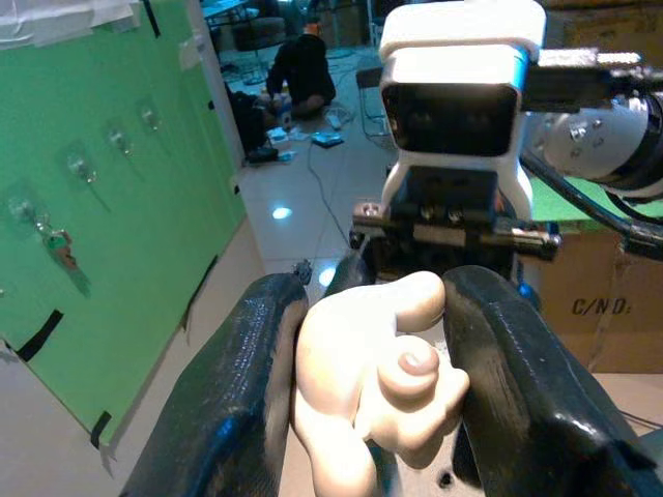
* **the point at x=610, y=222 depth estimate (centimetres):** 18
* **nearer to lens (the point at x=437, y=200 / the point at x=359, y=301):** point at x=359, y=301
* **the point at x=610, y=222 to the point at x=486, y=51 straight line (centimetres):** 11
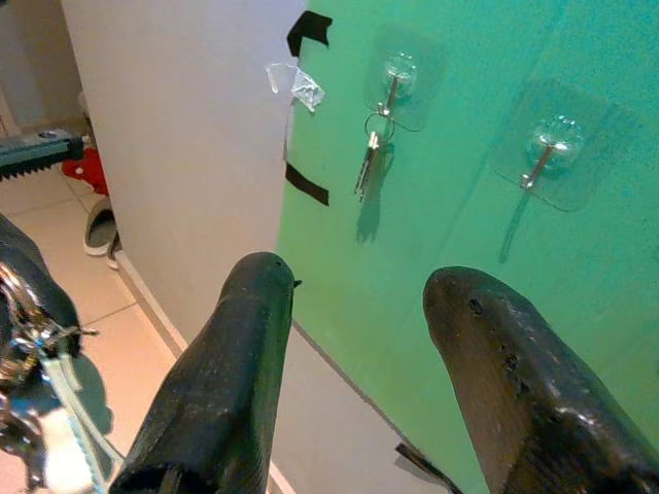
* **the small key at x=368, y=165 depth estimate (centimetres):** 29
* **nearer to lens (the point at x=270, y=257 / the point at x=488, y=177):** point at x=270, y=257
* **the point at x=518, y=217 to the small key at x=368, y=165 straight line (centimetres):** 11
